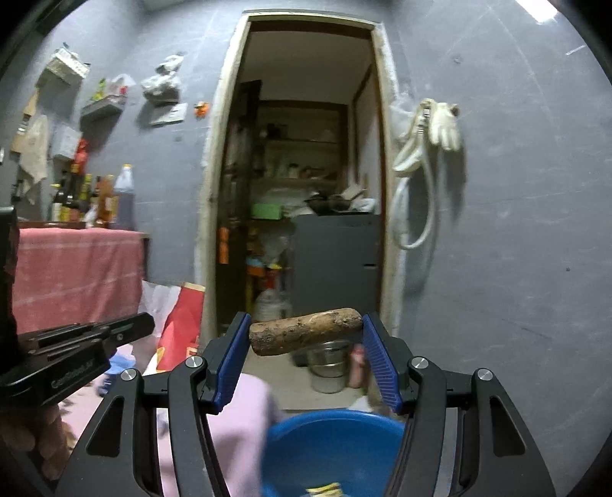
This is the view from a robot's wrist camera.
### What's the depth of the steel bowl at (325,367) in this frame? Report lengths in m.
0.998 m

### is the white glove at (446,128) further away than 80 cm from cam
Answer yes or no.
no

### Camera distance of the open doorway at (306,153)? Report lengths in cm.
209.6 cm

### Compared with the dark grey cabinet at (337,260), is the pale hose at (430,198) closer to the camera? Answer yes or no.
yes

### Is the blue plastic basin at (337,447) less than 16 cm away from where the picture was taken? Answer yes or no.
no

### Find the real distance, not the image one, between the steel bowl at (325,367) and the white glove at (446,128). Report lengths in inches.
41.9 in

